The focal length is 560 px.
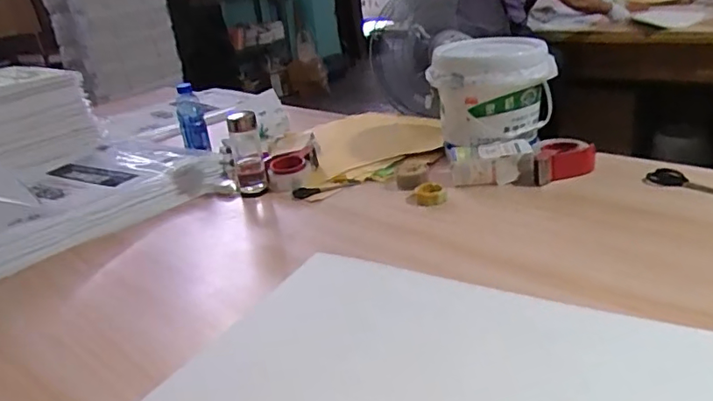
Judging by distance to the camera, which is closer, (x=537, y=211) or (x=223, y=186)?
(x=537, y=211)

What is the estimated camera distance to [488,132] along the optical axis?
1263 mm

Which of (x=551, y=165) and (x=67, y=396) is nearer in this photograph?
(x=67, y=396)

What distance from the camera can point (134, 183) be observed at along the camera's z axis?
1312mm

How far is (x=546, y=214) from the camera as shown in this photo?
3.507 ft

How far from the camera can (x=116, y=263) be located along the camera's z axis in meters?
1.096

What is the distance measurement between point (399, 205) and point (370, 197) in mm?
81

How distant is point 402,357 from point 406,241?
49.4cm

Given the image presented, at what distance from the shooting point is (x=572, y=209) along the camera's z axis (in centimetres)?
107.8

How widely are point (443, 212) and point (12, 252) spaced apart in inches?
32.99

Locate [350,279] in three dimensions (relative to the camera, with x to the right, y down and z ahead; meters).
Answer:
(-0.007, 0.094, 0.665)

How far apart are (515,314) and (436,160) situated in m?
0.783

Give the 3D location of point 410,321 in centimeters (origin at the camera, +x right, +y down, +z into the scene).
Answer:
(5.7, 12.9, 59.7)

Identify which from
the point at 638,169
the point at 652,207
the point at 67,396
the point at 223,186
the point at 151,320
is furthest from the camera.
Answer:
the point at 223,186

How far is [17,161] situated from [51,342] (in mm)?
723

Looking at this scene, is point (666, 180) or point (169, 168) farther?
point (169, 168)

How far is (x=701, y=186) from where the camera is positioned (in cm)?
108.9

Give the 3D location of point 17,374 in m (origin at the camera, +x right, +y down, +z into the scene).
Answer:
(-0.465, 0.238, 0.772)

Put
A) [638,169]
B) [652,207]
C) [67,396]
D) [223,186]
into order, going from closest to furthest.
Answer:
[67,396] < [652,207] < [638,169] < [223,186]

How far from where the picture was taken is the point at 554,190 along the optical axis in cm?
115.5

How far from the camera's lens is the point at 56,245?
1.123 m

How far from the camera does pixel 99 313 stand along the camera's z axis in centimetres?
93.4

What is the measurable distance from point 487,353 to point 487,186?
680 millimetres
